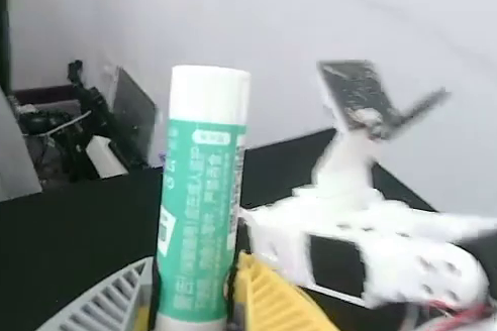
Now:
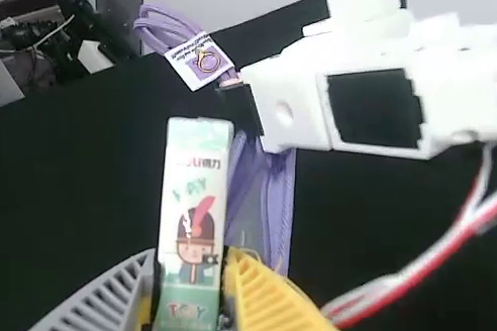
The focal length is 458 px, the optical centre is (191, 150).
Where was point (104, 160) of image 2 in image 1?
[107, 260]
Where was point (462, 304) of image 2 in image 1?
out of view
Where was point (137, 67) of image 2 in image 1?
[147, 178]
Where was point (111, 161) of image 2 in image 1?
[113, 262]
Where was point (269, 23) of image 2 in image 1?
[269, 156]
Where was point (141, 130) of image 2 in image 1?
[144, 236]
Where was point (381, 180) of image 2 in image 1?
[357, 316]
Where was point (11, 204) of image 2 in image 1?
[16, 290]
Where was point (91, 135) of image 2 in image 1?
[98, 235]
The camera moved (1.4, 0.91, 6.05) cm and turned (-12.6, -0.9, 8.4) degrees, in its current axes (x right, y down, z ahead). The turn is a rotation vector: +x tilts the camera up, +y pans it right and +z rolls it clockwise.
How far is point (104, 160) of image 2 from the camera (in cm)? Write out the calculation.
Match in image 1: (107, 260)
Lens distortion: small
With the camera's turn undone = (107, 260) rotated by (12.6, 0.9, -8.4) degrees = (126, 168)
Parallax in x = 126 - 104 = 22 px
Pixels from centre = 126 - 191 = -65 px
Depth = (focal length × move right - pixels from centre × move ahead) / parallax = (458 × 1.4 - (-65) × 6.05) / 22 = (641.2 - (-393.25)) / 22 = 1034.45 / 22 = 47.0 cm
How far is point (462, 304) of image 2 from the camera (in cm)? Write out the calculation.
Match in image 1: out of view, so can't triangulate
Depth by eye ≈ 40.5 cm
